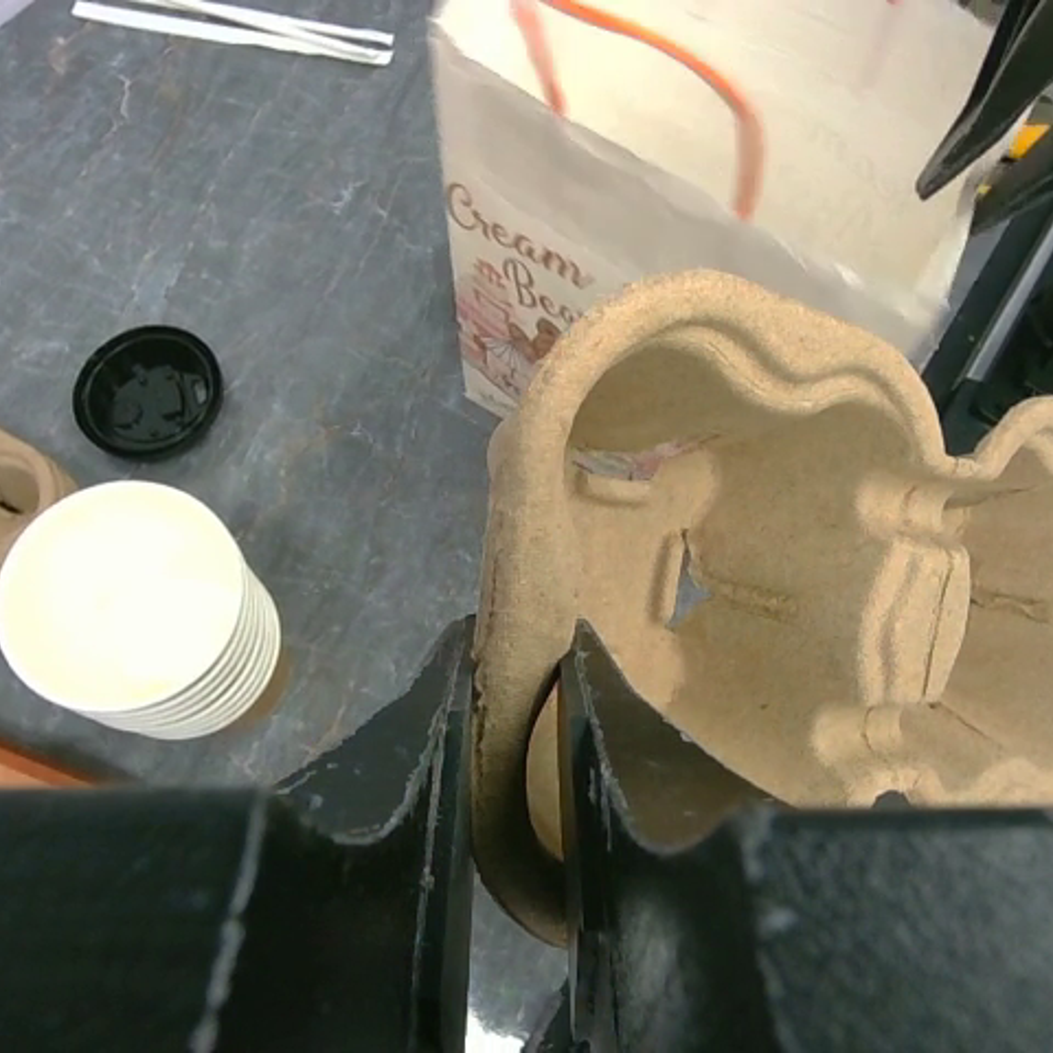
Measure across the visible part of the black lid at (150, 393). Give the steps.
True size ≈ 9.0 cm
Endpoints: (73, 393), (222, 393)
Size in pixels = 222 - 73 = 149 px
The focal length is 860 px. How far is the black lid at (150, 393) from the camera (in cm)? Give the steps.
Depth = focal length × true size / size in pixels = 860 × 9.0 / 149 = 51.9 cm
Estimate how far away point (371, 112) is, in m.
0.630
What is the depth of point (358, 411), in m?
0.549
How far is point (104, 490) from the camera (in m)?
0.328
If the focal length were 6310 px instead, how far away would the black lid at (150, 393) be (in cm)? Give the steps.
Depth = focal length × true size / size in pixels = 6310 × 9.0 / 149 = 381.1 cm
